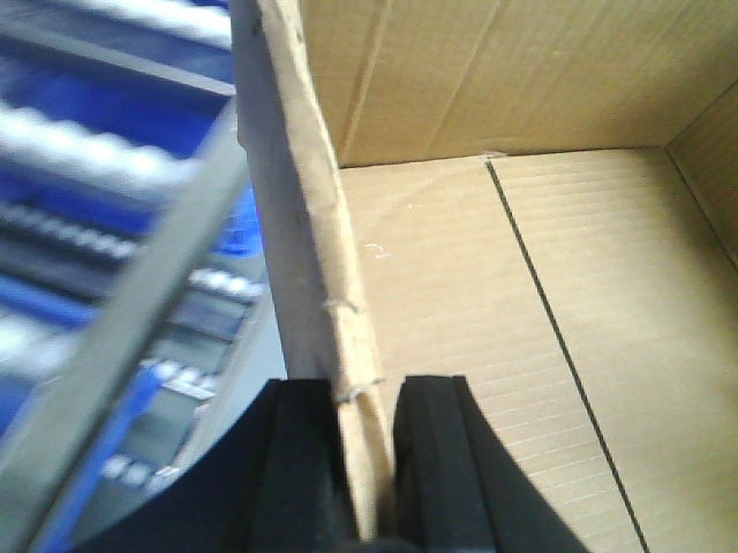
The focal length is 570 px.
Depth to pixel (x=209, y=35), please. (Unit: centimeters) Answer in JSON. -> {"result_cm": 48}
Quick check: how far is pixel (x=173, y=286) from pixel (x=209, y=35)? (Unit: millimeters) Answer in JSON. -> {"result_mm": 236}
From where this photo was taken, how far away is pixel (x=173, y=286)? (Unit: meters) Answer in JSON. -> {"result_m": 0.37}
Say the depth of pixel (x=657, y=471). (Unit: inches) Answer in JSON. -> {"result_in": 12}
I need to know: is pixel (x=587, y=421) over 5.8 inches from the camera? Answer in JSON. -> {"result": true}
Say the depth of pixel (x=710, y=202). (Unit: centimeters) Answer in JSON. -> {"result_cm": 38}
